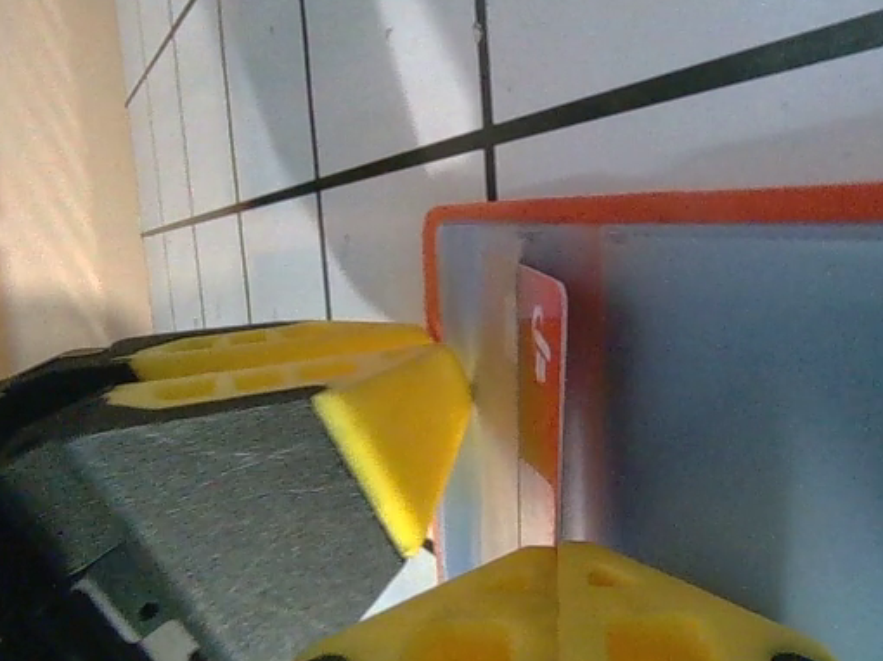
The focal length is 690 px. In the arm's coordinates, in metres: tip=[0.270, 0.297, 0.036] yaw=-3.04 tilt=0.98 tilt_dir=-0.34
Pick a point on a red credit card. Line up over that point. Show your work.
Red credit card: at (542, 296)
Spot straight below the gripper: (664, 543)
Gap right in the picture ≈ -0.025 m
Gap up in the picture ≈ 0.038 m
Picture right, in the arm's axes = (cos(yaw), sin(yaw)) = (cos(-3.04), sin(-3.04)) = (-0.995, -0.101)
Picture up, in the arm's axes = (-sin(yaw), cos(yaw)) = (0.101, -0.995)
Move = gap right × picture right + gap up × picture up = -0.025 × (-0.995, -0.101) + 0.038 × (0.101, -0.995) = (0.029, -0.035) m
Goal = tip + move = (0.270, 0.297) + (0.029, -0.035) = (0.299, 0.262) m
Length of the move = √(0.029² + (-0.035)²) = 0.045 m
Lined up already (within 0.02 m)? 0.045 ≥ 0.02, so no
